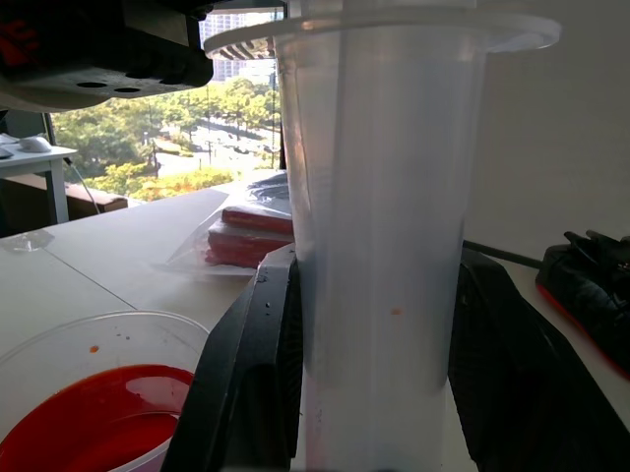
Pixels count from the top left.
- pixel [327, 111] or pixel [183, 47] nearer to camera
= pixel [327, 111]
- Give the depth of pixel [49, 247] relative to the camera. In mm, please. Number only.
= 521
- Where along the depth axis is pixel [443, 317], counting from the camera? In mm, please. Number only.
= 77
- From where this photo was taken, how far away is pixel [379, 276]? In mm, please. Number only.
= 73
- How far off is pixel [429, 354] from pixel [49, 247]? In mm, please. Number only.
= 580
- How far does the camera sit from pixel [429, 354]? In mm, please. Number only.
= 79
